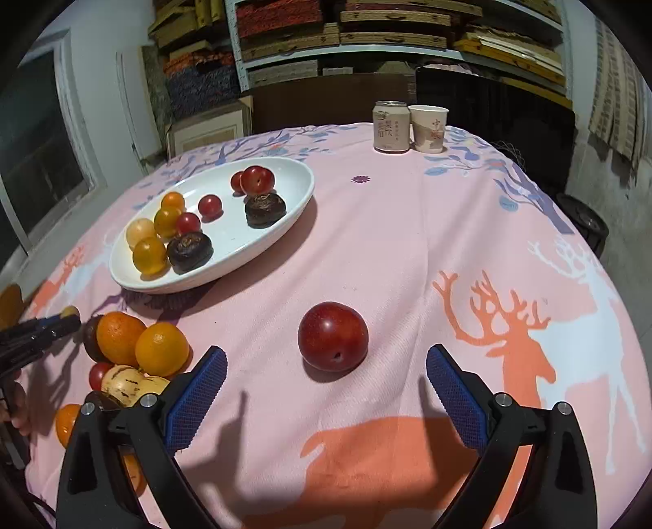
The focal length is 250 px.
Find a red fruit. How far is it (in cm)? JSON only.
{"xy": [333, 335], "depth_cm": 12.3}
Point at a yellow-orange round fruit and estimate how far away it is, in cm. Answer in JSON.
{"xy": [161, 348], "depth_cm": 13.1}
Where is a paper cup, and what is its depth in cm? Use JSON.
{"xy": [428, 120], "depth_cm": 33.6}
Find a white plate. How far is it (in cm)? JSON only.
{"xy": [238, 234], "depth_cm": 23.9}
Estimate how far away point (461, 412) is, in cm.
7.0
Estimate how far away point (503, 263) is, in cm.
18.1
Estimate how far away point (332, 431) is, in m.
0.107
